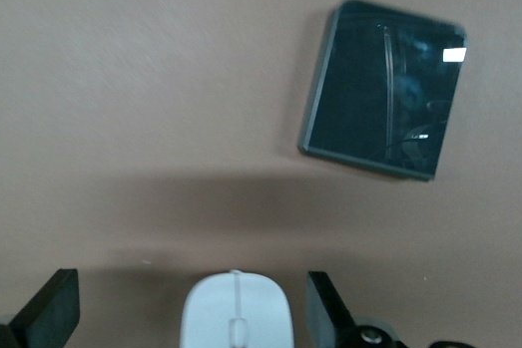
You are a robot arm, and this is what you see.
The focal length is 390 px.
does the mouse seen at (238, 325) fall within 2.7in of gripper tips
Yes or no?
yes
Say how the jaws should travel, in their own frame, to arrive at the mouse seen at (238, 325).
right by 0.8in, down by 1.3in, forward by 0.8in
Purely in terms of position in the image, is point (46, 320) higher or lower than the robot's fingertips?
lower
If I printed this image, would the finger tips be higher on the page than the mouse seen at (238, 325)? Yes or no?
yes
